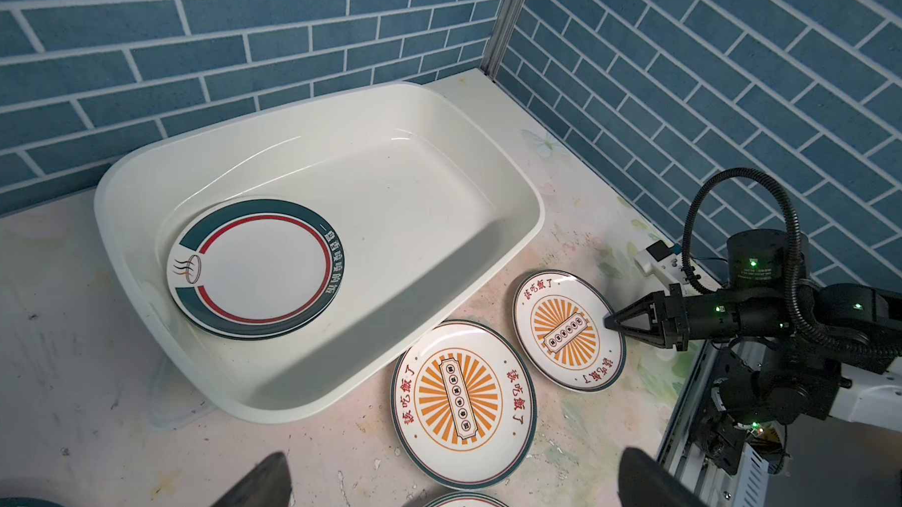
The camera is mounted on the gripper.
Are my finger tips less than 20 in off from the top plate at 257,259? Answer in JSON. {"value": true}
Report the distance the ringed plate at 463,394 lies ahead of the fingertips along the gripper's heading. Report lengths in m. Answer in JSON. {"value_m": 0.244}
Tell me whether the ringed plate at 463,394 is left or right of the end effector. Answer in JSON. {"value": "right"}
